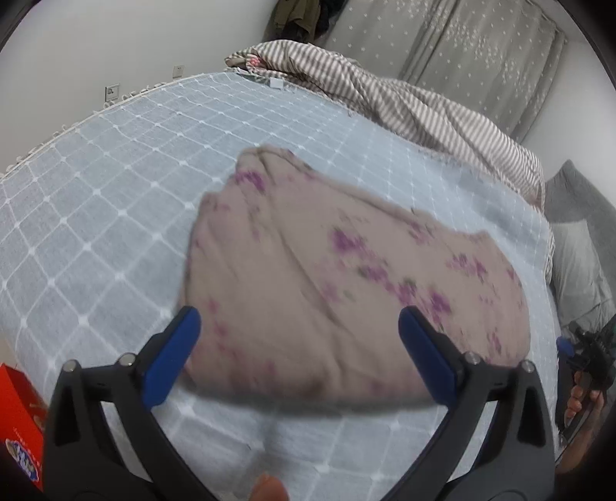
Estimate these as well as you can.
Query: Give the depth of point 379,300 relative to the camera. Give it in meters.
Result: 0.186 metres, roughly.
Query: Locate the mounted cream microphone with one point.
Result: I can't see the mounted cream microphone here.
